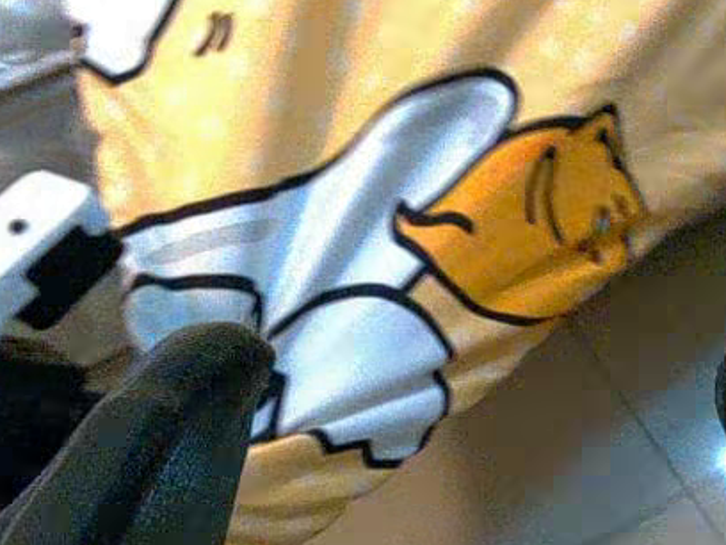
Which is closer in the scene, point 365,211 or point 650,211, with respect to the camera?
point 365,211

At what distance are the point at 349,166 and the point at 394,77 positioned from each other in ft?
0.156

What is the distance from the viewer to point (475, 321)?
32.9 centimetres

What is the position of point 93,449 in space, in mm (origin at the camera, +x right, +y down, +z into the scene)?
(-25, 17, 70)

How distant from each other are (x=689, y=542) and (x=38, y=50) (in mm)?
660

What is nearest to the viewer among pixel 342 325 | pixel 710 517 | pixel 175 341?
pixel 175 341

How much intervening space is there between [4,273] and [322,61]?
0.540 feet

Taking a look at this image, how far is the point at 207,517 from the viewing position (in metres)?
0.084

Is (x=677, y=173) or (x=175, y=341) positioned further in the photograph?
(x=677, y=173)

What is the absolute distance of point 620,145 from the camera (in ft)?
1.178

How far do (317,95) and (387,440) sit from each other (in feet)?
0.511

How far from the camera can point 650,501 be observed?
686 millimetres

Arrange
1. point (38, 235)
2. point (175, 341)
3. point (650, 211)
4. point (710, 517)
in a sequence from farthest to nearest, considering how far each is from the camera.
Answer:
point (710, 517) → point (650, 211) → point (38, 235) → point (175, 341)

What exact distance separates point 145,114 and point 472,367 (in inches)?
7.26

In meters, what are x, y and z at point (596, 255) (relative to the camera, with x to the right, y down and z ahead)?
(0.119, -0.009, 0.360)

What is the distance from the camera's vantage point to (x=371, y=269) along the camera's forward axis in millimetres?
317

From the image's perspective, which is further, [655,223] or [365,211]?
[655,223]

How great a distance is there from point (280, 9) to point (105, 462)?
288mm

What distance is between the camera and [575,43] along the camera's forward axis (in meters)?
0.339

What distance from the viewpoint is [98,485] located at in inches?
2.59

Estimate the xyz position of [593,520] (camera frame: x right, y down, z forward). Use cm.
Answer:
(22.7, 24.6, 68.9)

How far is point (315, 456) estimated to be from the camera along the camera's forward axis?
0.306m

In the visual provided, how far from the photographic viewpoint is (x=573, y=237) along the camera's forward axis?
0.351 m
